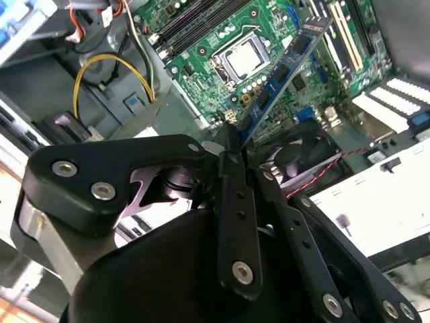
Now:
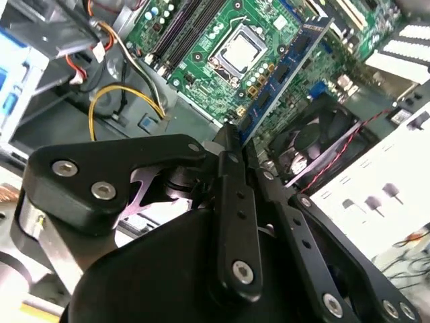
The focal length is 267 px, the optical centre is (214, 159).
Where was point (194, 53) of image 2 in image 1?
[199, 46]
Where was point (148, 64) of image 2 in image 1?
[151, 44]
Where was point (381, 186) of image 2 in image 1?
[337, 215]
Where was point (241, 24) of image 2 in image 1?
[252, 32]
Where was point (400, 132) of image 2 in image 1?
[373, 171]
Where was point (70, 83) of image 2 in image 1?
[66, 39]
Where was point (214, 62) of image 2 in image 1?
[217, 60]
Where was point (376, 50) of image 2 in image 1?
[364, 92]
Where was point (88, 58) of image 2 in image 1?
[89, 18]
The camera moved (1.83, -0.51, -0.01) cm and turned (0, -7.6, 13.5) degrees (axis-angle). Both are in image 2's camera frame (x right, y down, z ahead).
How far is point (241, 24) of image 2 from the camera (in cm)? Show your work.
Same point in image 1: (252, 32)
Lens distortion: small
Without the rotation = (252, 32) rotated by (0, 7.6, -13.5) degrees = (257, 20)
Shift in x = 257 − 241 = 16 px
Pixels from centre = 257 − 214 = 43 px
Depth = (focal length × move right − pixels from centre × move ahead) / shift = (267 × 1.83 − 43 × (-0.01)) / 16 = (488.61 − (-0.43)) / 16 = 489.04 / 16 = 30.6 cm
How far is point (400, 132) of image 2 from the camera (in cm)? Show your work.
Same point in image 1: (373, 171)
Lens distortion: small
Without the rotation = (373, 171) rotated by (0, 7.6, -13.5) degrees = (423, 127)
Shift in x = 423 − 400 = 23 px
Pixels from centre = 423 − 214 = 209 px
Depth = (focal length × move right − pixels from centre × move ahead) / shift = (267 × 1.83 − 209 × (-0.01)) / 23 = (488.61 − (-2.09)) / 23 = 490.7 / 23 = 21.3 cm
